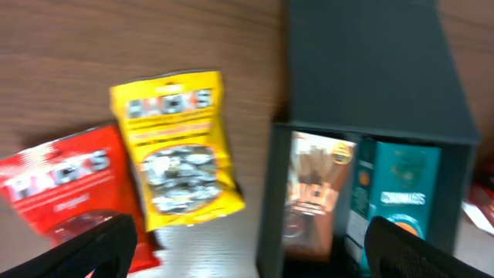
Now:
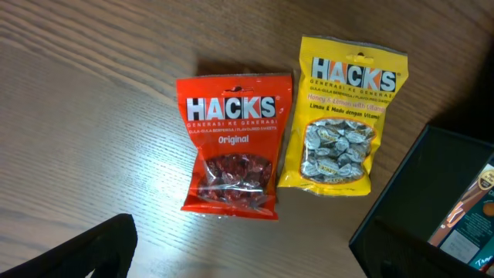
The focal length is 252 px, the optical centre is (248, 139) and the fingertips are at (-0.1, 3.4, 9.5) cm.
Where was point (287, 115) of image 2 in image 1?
[124, 160]
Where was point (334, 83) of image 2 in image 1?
[152, 117]
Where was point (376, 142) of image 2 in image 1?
[221, 156]
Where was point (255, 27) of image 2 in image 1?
[65, 93]
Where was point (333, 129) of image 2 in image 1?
[169, 159]
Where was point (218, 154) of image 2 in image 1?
[59, 223]
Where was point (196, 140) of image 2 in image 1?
[30, 217]
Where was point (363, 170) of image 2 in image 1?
[222, 186]
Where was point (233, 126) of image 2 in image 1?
[67, 190]
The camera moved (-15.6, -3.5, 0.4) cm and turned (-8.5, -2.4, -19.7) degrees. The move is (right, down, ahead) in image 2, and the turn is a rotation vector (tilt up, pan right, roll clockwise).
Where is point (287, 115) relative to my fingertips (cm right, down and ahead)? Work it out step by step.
Same point in image 1: (124, 160)
Lens distortion: small
Without the rotation = (124, 160) rotated by (8.5, 2.4, 19.7) degrees = (142, 82)
Disparity in x = 142 − 287 = -145 px
Pixels from centre = 142 − 248 = -106 px
Depth = (focal length × move right − pixels from centre × move ahead) ÷ disparity = (252 × (-15.6) − (-106) × 0.4) ÷ (-145) = (-3931.2 − (-42.4)) ÷ (-145) = -3888.8 ÷ (-145) = 26.8 cm
Right of the camera = (x − centre x) × depth ÷ focal length = (287 − 248) × 26.8 ÷ 252 = 4.1 cm
Down from the camera = (y − centre y) × depth ÷ focal length = (115 − 139) × 26.8 ÷ 252 = -2.6 cm
From the fingertips = (right, down, depth) − fingertips = (4.1, -2.6, 26.8) − (-0.1, 3.4, 9.5) = (4.2, -6.0, 17.3) cm
Between the fingers? no
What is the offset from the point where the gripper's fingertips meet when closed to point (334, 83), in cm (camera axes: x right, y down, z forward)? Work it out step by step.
Same point in image 1: (152, 117)
Lens distortion: small
Without the rotation = (152, 117) rotated by (8.5, 2.4, 19.7) degrees = (180, 50)
Disparity in x = 180 − 334 = -154 px
Pixels from centre = 180 − 248 = -68 px
Depth = (focal length × move right − pixels from centre × move ahead) ÷ disparity = (252 × (-15.6) − (-68) × 0.4) ÷ (-154) = (-3931.2 − (-27.2)) ÷ (-154) = -3904 ÷ (-154) = 25.4 cm
Right of the camera = (x − centre x) × depth ÷ focal length = (334 − 248) × 25.4 ÷ 252 = 8.7 cm
Down from the camera = (y − centre y) × depth ÷ focal length = (83 − 139) × 25.4 ÷ 252 = -5.6 cm
From the fingertips = (right, down, depth) − fingertips = (8.7, -5.6, 25.4) − (-0.1, 3.4, 9.5) = (8.8, -9.0, 15.9) cm
Between the fingers? no
